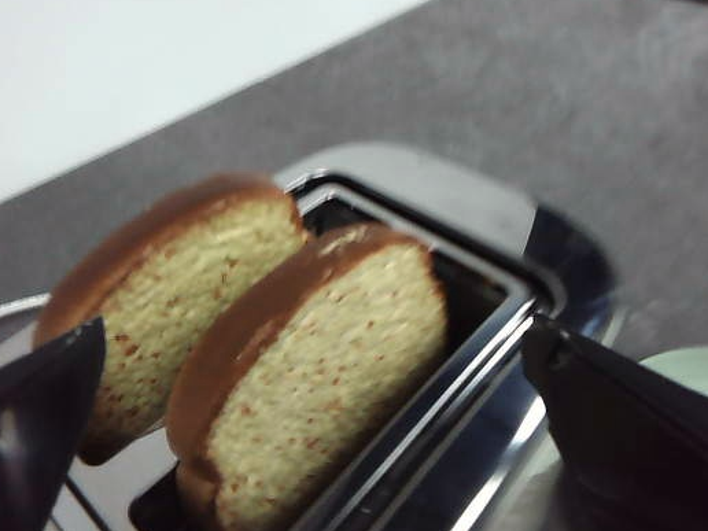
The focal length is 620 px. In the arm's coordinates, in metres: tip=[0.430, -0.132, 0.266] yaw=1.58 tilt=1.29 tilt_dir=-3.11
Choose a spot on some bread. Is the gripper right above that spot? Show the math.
Bread: pixel (312, 360)
Where the gripper would land: (341, 511)
Gap right in the image ≈ -0.006 m
Gap up in the image ≈ 0.031 m
Image right, in the arm's axes = (cos(yaw), sin(yaw)) = (cos(1.58), sin(1.58)) = (-0.009, 1.000)
Image up, in the arm's axes = (-sin(yaw), cos(yaw)) = (-1.000, -0.009)
Move = gap right · image right + gap up · image up = -0.006 · (-0.009, 1.000) + 0.031 · (-1.000, -0.009) = (-0.031, -0.006) m
New position = tip + move = (0.430, -0.132) + (-0.031, -0.006) = (0.399, -0.138) m
Distance to move = √((-0.031)² + (-0.006)²) = 0.032 m
Lined up (within 0.02 m)? 0.032 ≥ 0.02, so no
